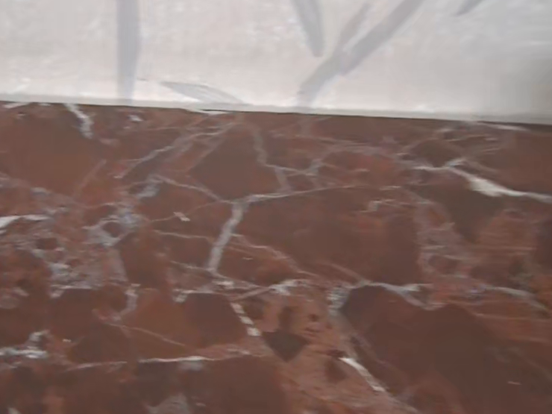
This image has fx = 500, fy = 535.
Measure the spot at pixel (289, 255) to the spot at pixel (113, 21), straight line. Give it in millimetres. Leave out the unit.

293

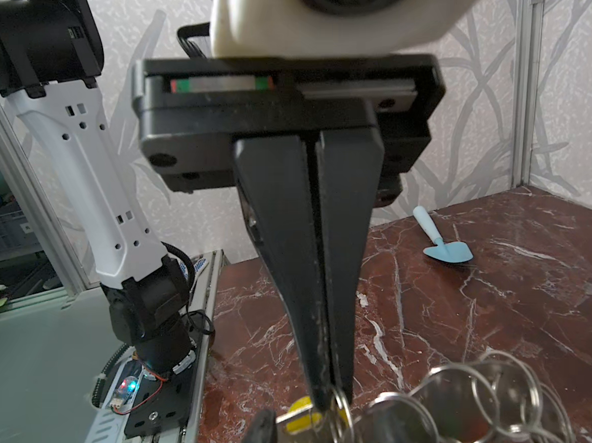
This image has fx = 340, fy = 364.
Measure the spot at pixel (464, 61) to the spot at pixel (24, 439), straight line. Give it in millimetres. Leave out the unit.

930

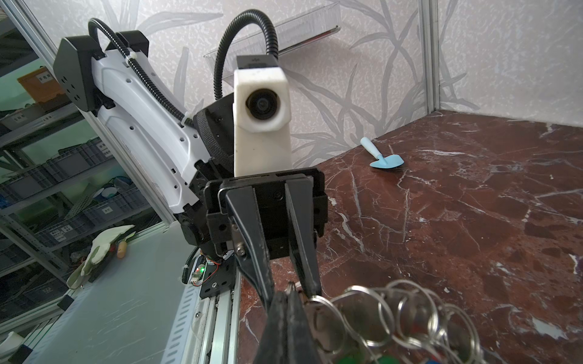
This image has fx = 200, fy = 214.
Measure the spot at pixel (240, 332) to the spot at pixel (410, 203), straight line. Give it in millimetres. Leave out the unit.

367

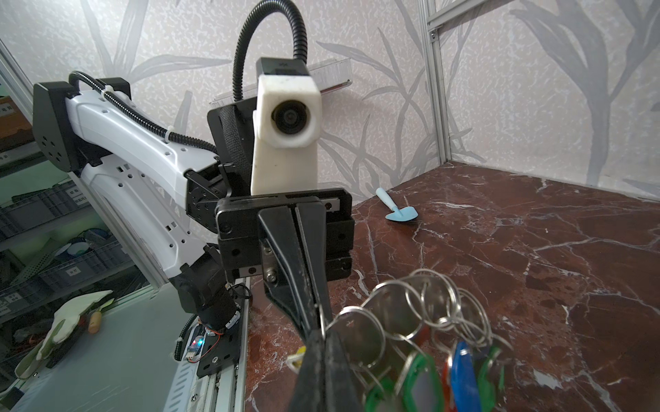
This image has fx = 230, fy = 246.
Measure the spot at pixel (205, 211) to the spot at pixel (118, 370), straight line. Give it in millimetres. Leave out the unit.

450

